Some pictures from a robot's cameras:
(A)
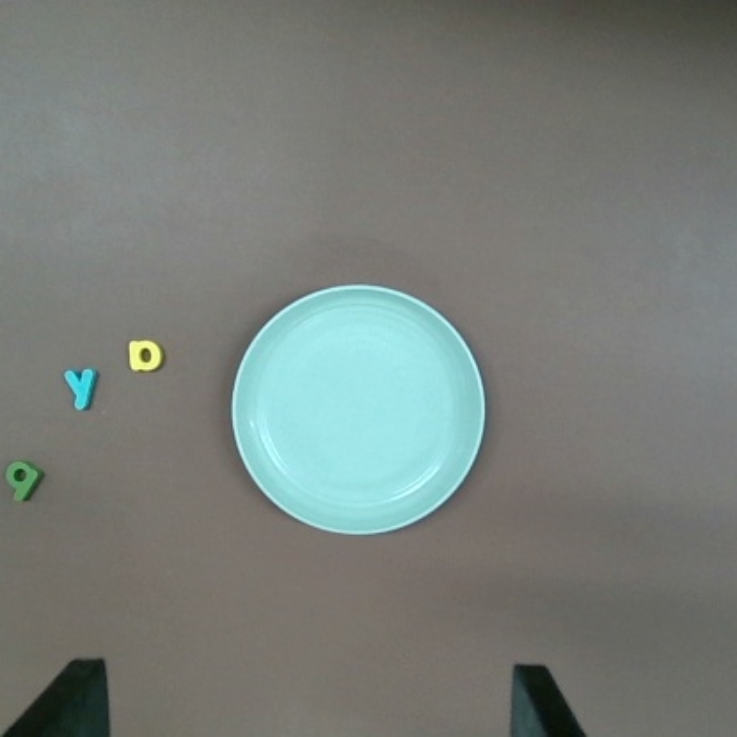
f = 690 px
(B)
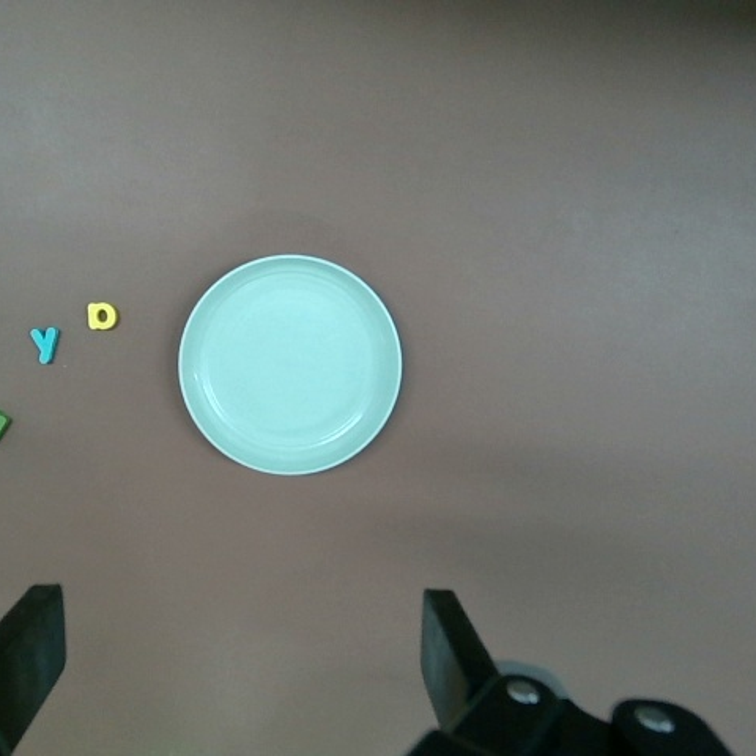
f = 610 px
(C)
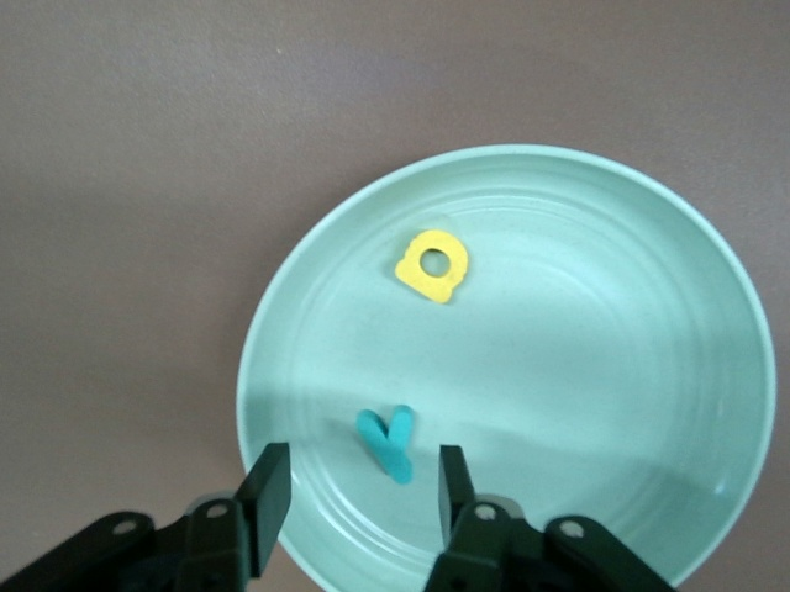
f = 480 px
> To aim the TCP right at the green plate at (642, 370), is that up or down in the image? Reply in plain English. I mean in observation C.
Looks like up.
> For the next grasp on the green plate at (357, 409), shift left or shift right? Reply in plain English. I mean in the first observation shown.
Going by the photo, right.
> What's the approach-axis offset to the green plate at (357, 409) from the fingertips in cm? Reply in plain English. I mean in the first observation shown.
40.2cm along the approach axis.
